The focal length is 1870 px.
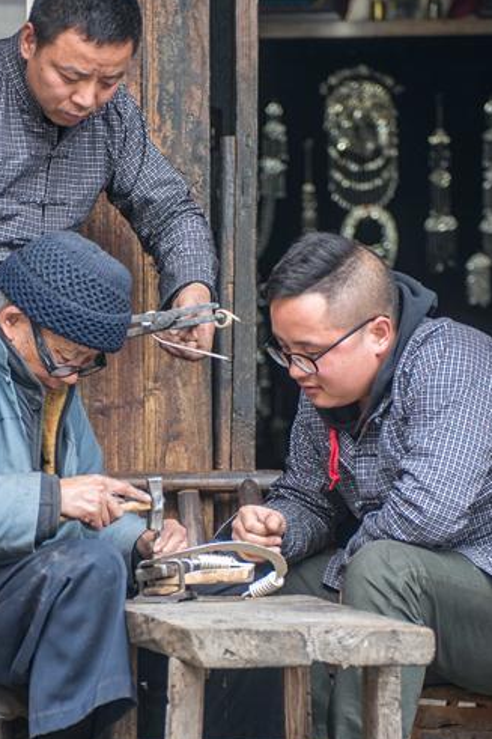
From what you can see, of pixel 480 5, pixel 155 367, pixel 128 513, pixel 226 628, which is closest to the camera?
pixel 226 628

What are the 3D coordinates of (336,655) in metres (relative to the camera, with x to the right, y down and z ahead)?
(0.16, 0.50, 3.24)

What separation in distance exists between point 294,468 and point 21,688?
0.90 meters

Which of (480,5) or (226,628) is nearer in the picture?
(226,628)

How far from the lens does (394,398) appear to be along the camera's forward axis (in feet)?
12.8

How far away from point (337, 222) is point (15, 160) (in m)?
4.40

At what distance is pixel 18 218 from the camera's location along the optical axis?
14.3 ft

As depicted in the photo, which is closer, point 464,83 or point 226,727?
point 226,727

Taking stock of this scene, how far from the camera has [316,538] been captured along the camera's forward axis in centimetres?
418

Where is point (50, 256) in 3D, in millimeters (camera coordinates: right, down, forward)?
(-380, -219, 3622)

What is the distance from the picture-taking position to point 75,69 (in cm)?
412

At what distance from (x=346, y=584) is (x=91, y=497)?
21.7 inches

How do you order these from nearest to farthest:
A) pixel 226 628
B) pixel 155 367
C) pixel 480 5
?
pixel 226 628
pixel 155 367
pixel 480 5

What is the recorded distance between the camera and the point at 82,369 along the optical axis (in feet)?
12.3

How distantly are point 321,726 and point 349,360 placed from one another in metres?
0.81

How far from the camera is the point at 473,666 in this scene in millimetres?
3854

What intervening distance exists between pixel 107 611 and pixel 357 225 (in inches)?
207

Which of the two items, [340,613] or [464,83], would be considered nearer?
[340,613]

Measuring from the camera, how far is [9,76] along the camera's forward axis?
14.2ft

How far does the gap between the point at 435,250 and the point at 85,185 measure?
428 cm

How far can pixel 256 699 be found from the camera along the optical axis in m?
4.63

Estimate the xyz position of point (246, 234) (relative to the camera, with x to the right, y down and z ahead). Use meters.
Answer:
(0.00, -0.35, 4.87)

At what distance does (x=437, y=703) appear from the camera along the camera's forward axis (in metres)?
4.26
